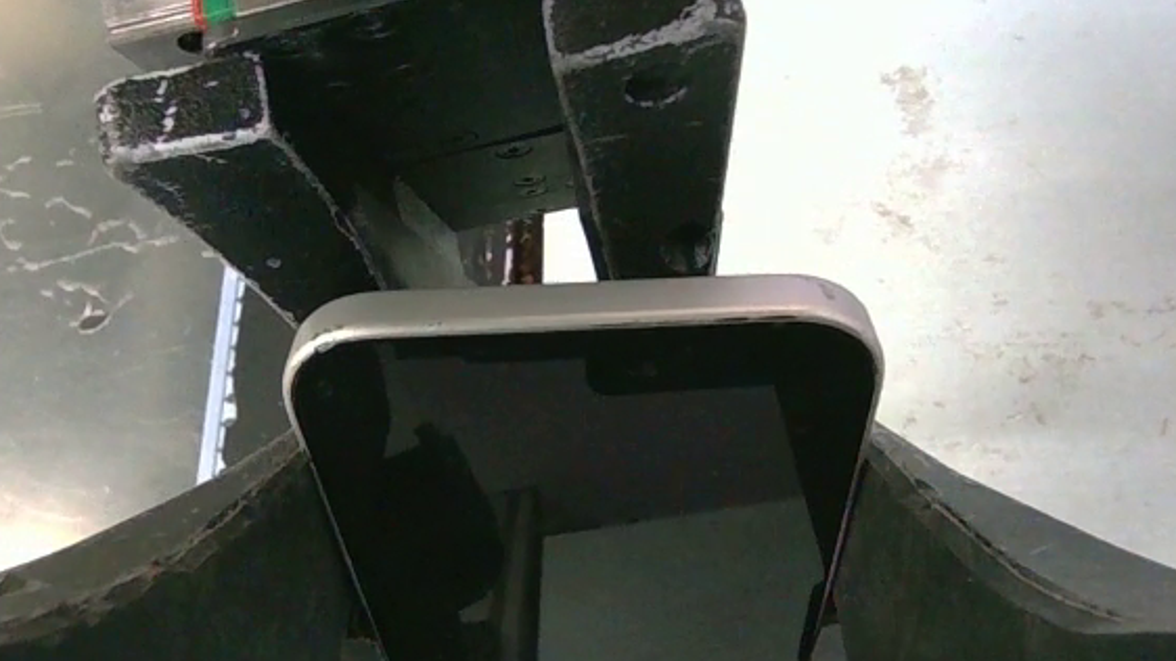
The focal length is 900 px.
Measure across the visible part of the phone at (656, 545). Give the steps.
Physical span ≈ 6.8 cm
Endpoints: (347, 560), (843, 537)
Span in pixels = √((843 − 347)² + (560 − 537)²) = 497 px
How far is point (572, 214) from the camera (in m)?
0.40
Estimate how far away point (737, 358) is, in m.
0.10
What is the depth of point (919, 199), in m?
0.39
